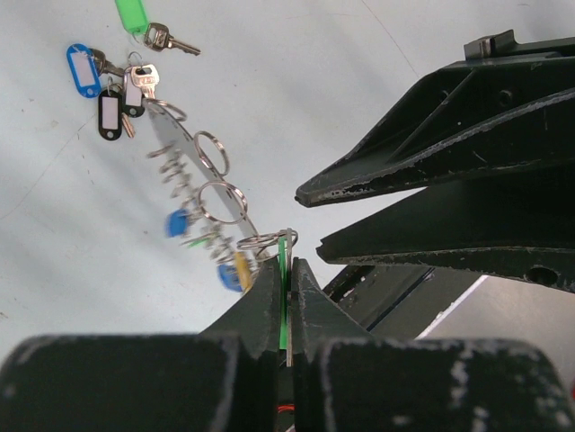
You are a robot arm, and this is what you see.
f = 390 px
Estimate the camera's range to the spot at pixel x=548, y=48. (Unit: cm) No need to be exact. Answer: About 13 cm
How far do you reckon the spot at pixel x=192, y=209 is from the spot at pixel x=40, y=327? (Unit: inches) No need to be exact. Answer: About 8 in
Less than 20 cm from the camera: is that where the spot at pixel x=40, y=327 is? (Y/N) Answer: N
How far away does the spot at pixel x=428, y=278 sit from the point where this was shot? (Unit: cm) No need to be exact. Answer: About 49 cm
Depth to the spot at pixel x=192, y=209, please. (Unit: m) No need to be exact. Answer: About 0.42 m
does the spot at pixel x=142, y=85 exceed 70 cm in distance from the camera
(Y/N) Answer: N
